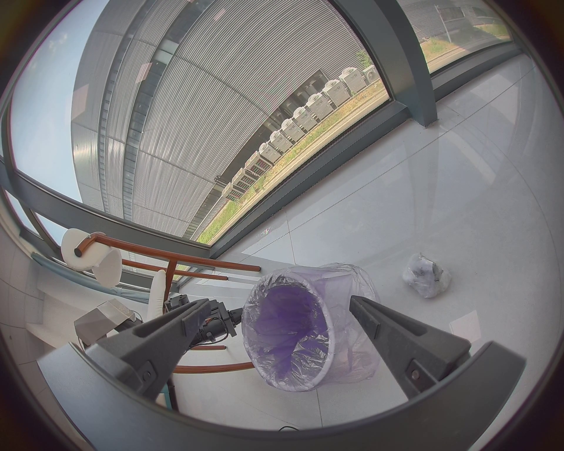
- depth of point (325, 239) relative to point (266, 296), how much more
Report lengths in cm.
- 18.2 centimetres
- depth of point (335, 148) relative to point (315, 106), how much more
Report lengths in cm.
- 8.9 centimetres
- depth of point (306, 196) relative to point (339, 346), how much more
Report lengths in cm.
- 43.7 centimetres
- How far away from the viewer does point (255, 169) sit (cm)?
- 59.7 centimetres
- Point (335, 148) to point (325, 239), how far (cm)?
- 32.2 centimetres
